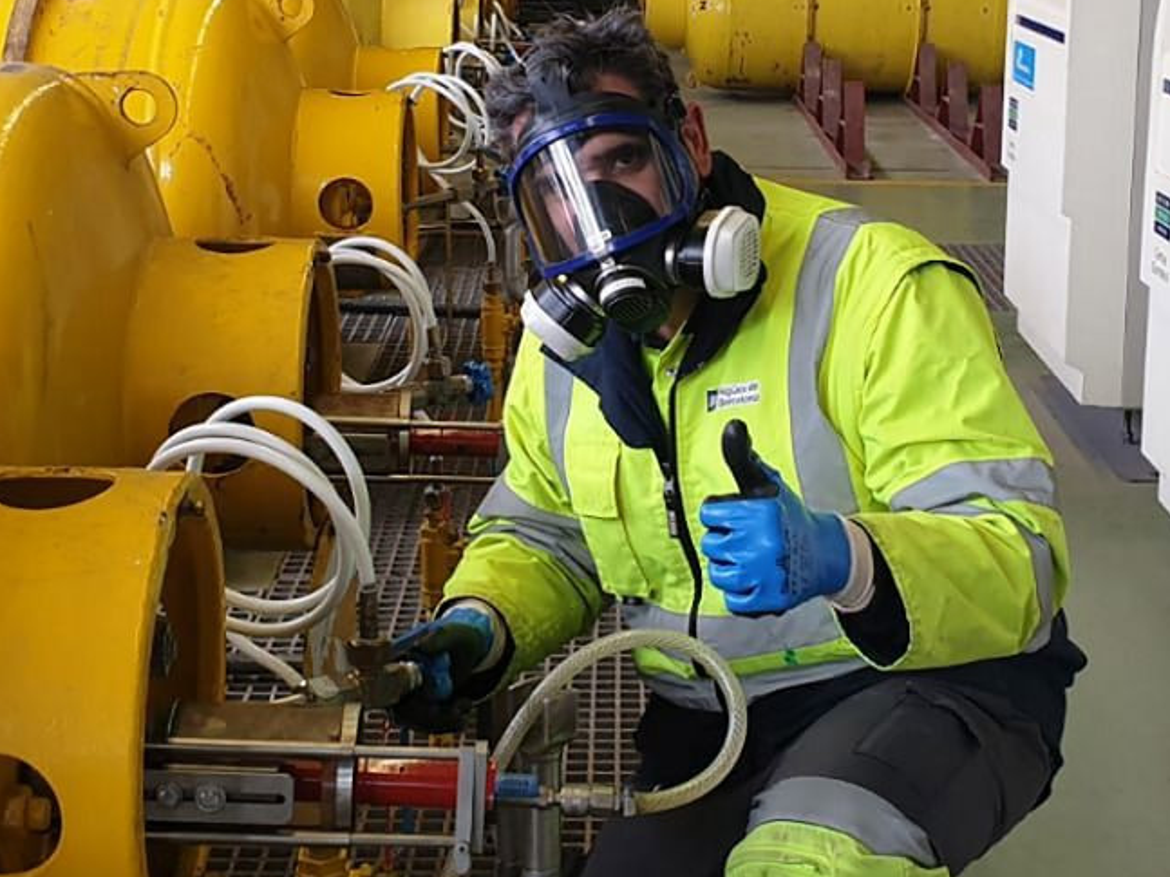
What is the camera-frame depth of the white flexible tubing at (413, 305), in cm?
339.1
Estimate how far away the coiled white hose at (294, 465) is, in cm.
226.4
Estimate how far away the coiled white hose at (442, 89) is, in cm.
494.5
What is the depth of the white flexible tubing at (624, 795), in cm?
183.8
